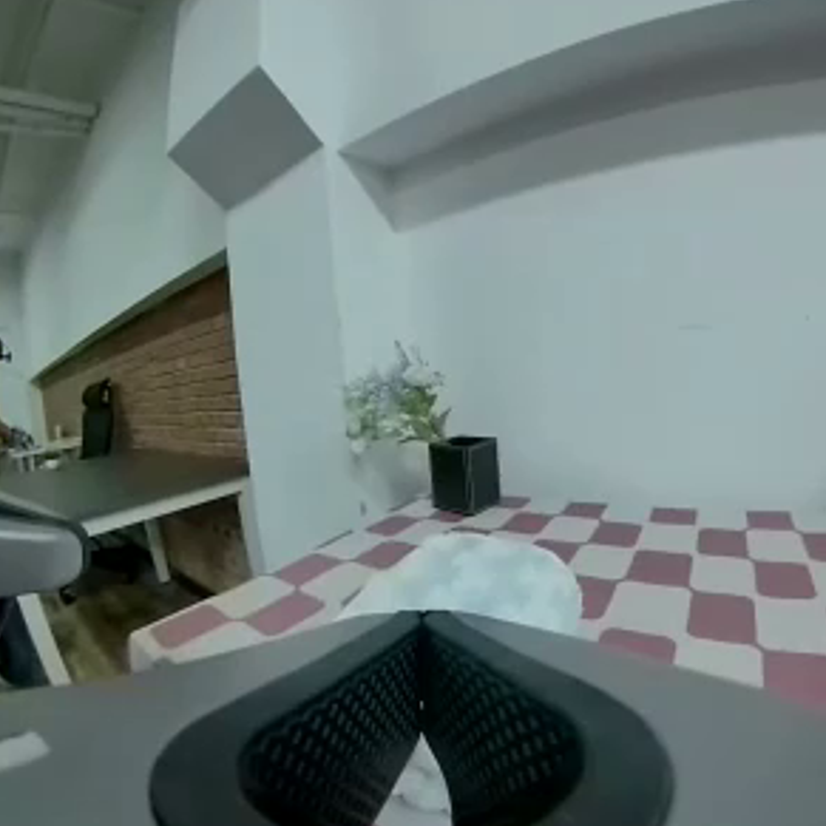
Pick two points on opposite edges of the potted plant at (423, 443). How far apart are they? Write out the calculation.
True size: about 28.6 cm
Endpoints: (366, 375), (477, 508)
Size in pixels = sqrt((477 - 366)^2 + (508 - 375)^2) = 173 px
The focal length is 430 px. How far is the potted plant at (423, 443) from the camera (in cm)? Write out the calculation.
Depth = focal length * true size / size in pixels = 430 * 28.6 / 173 = 71.1 cm
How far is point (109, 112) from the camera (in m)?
1.835
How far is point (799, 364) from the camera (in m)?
0.521
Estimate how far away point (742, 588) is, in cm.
36.8
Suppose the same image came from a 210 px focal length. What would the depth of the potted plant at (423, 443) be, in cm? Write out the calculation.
Depth = focal length * true size / size in pixels = 210 * 28.6 / 173 = 34.7 cm
